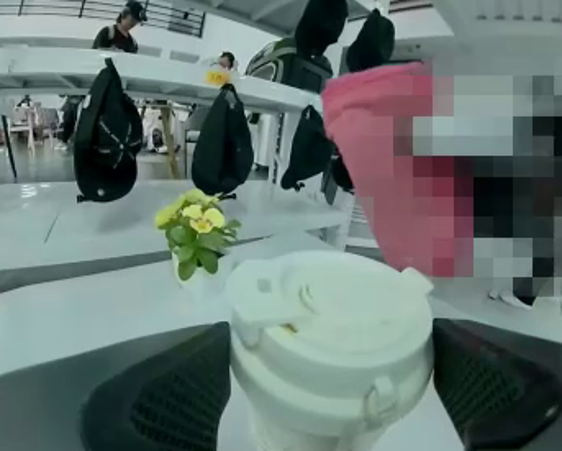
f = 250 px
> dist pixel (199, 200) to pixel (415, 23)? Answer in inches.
172.4
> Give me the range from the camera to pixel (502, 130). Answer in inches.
3.5
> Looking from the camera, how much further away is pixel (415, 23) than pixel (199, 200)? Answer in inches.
92.7
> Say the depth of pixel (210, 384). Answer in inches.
3.0
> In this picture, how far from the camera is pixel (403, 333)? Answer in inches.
2.6
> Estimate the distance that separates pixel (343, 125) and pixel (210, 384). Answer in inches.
5.7
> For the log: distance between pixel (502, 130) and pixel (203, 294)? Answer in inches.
15.3
